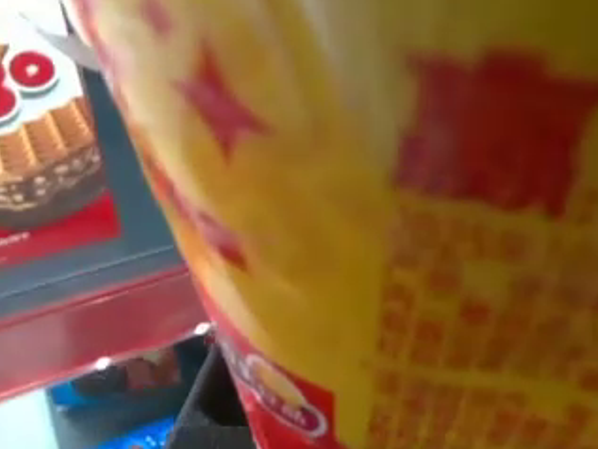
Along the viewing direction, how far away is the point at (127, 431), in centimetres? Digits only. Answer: 62.1
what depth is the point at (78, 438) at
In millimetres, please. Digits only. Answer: 619
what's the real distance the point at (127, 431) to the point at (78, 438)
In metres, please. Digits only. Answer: 0.049
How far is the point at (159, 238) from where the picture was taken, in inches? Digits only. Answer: 11.9
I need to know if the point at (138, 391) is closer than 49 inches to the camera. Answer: yes
